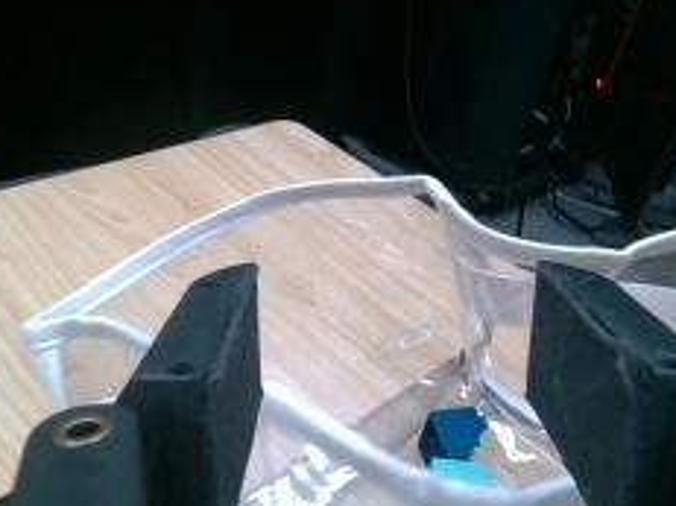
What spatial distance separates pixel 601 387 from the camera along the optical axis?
0.081 metres

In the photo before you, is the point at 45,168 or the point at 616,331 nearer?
the point at 616,331

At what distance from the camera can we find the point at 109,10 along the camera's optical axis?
1301 millimetres

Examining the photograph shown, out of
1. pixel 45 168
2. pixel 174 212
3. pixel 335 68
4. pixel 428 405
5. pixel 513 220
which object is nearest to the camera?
pixel 428 405

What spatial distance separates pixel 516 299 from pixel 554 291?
19.5 cm

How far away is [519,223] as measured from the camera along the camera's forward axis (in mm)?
1827

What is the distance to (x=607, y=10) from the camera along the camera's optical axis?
1.891 metres

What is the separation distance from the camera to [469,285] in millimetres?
282

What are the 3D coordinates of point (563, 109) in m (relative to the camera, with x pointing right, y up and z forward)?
(0.671, 0.426, 1.893)

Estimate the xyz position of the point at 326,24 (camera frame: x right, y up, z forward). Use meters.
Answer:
(-0.028, 0.554, 1.555)

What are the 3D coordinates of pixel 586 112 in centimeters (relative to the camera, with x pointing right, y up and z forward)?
(79.0, 44.5, 201.6)

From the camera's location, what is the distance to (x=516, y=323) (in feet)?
0.953

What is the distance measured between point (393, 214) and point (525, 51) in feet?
3.561

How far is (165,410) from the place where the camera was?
7.1 centimetres

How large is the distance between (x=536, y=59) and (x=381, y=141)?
1.582ft

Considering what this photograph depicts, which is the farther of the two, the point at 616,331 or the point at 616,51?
the point at 616,51

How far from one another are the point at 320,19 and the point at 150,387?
1598 mm

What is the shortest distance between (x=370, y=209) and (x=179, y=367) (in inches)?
20.21

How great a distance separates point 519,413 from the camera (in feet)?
1.314

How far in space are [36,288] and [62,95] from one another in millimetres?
1025

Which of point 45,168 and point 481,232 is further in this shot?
point 45,168

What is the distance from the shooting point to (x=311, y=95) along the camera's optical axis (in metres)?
1.691

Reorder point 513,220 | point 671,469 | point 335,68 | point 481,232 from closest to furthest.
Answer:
1. point 671,469
2. point 481,232
3. point 335,68
4. point 513,220
